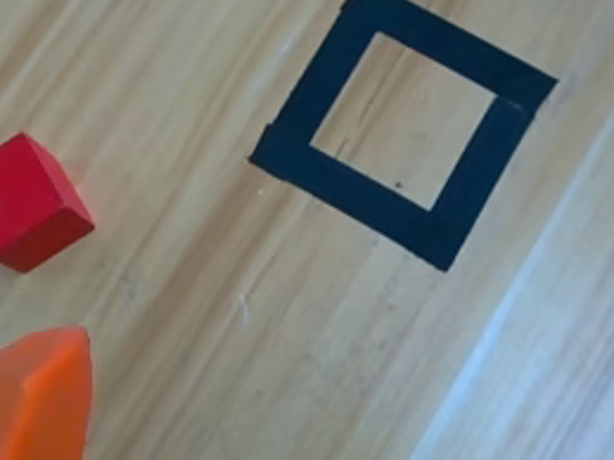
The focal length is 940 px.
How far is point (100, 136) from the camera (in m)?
0.435
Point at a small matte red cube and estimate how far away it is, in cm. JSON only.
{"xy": [24, 212], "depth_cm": 38.8}
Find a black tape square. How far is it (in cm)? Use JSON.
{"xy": [432, 233], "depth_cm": 41.3}
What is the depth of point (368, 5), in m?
0.432
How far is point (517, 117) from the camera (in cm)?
41.8
